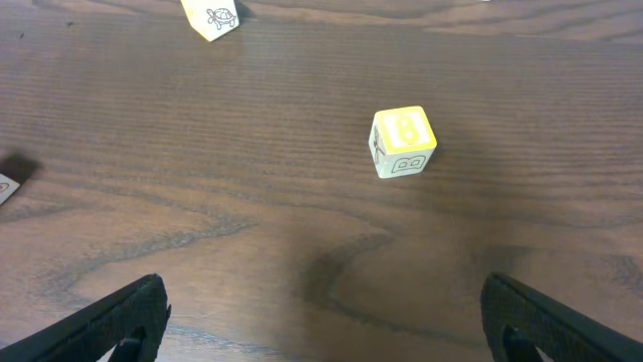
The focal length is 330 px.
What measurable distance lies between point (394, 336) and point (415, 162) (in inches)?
3.80

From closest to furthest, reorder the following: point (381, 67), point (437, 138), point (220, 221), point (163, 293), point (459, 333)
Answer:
point (163, 293), point (459, 333), point (220, 221), point (437, 138), point (381, 67)

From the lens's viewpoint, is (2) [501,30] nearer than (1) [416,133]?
No

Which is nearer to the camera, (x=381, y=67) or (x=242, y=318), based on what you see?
(x=242, y=318)

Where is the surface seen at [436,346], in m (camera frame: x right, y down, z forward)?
(0.059, 0.084, 0.162)

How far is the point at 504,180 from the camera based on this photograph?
205 mm

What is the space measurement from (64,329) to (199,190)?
14.3 cm

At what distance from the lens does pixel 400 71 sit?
0.249 metres

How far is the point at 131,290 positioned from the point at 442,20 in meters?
0.297

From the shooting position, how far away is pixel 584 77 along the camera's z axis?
245 mm

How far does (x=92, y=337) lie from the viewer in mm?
67

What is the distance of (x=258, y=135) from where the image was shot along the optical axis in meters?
0.222

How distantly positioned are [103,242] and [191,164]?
67 mm

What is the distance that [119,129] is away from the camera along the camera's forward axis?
0.737ft

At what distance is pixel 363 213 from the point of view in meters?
0.195

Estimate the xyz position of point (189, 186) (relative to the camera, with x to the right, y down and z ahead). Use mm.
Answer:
(-81, 4, 204)

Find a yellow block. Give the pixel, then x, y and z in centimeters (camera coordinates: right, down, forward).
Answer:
[402, 142], at (4.7, -2.1, 18.3)

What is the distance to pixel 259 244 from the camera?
18.7cm
